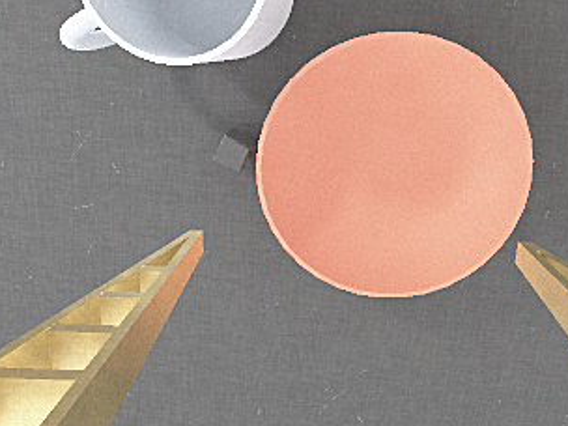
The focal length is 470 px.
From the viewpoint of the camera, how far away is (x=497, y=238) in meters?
0.289

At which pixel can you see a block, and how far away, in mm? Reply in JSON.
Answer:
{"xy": [236, 150], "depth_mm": 306}

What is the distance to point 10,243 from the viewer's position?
0.386 meters

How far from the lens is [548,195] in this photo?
12.45 inches

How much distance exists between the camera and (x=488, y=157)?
0.296 metres

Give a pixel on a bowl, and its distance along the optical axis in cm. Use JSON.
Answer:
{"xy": [395, 165], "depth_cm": 32.0}

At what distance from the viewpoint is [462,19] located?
287mm

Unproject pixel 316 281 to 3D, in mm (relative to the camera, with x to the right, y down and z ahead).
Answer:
(26, 51, 363)

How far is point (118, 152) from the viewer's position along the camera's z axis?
349 millimetres

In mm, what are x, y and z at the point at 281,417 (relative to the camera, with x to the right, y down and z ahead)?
(-1, 172, 410)

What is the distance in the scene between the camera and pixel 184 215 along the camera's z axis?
1.177ft

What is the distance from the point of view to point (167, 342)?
39.9 cm
